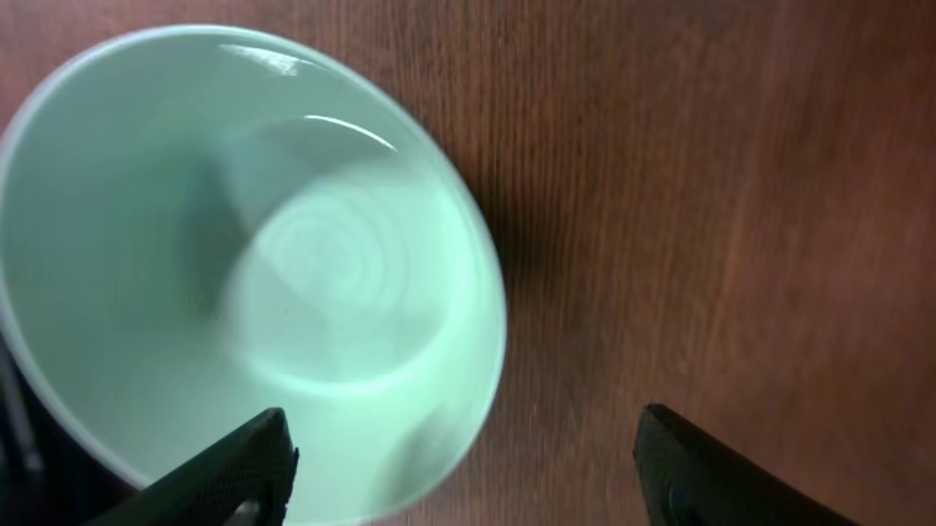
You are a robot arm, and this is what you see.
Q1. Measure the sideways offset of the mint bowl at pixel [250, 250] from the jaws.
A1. Left: 6.7 centimeters

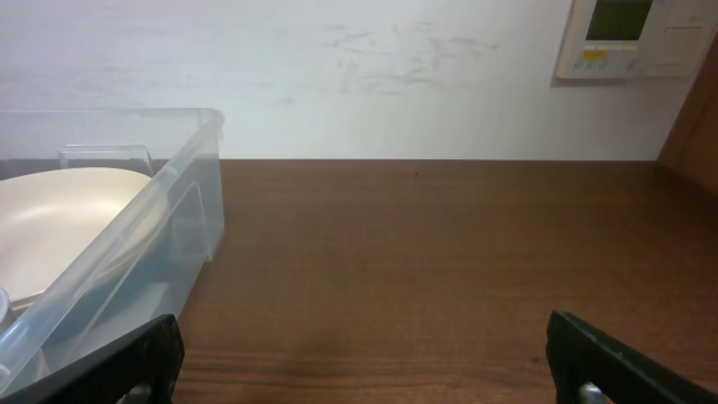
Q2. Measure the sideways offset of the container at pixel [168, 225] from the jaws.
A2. Left: 14.7 centimeters

